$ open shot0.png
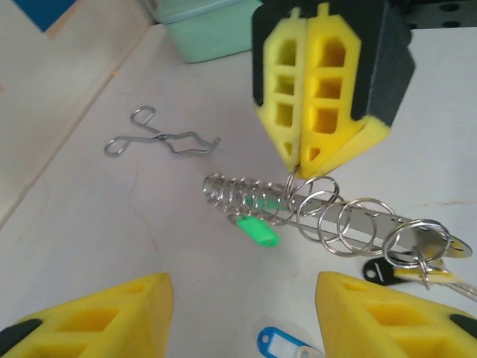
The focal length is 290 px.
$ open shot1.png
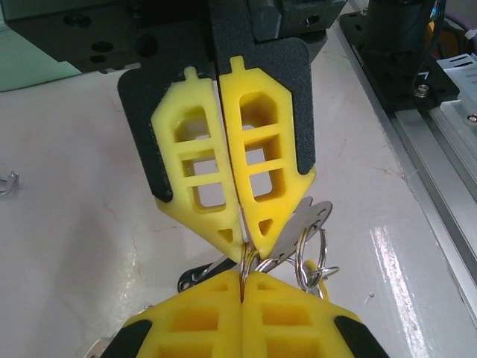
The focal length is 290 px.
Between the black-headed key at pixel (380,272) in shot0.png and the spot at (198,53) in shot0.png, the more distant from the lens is the spot at (198,53) in shot0.png.
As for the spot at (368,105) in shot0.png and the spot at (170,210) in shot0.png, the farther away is the spot at (170,210) in shot0.png.
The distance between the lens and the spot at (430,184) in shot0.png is 0.25 m.
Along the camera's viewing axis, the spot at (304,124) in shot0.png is 0.12 m out.
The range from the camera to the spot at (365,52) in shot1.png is 0.33 m.
